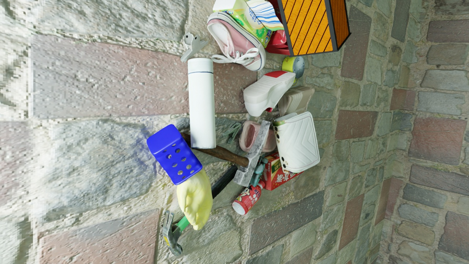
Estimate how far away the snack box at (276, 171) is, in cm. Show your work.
Edge pixels: (269, 190), (301, 172)
Real span across the line of sight ≈ 14.0 cm
Apparent span = √((301 − 269)² + (190 − 172)²) = 37 px
Focal length ≈ 340 px
Depth = focal length × real span ÷ apparent span = 340 × 14.0 ÷ 37 = 128.6 cm
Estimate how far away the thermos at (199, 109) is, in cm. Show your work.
Edge pixels: (199, 58), (203, 148)
Real span across the line of sight ≈ 23.4 cm
Apparent span = √((203 − 199)² + (148 − 58)²) = 90 px
Depth = focal length × real span ÷ apparent span = 340 × 23.4 ÷ 90 = 88.4 cm
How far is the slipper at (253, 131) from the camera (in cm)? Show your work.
Edge pixels: (239, 140), (275, 140)
Real span across the line of sight ≈ 12.4 cm
Apparent span = 275 − 239 = 36 px
Depth = focal length × real span ÷ apparent span = 340 × 12.4 ÷ 36 = 117.1 cm
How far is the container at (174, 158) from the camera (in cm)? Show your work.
Edge pixels: (157, 131), (189, 177)
Real span across the line of sight ≈ 13.8 cm
Apparent span = √((189 − 157)² + (177 − 131)²) = 56 px
Depth = focal length × real span ÷ apparent span = 340 × 13.8 ÷ 56 = 83.8 cm
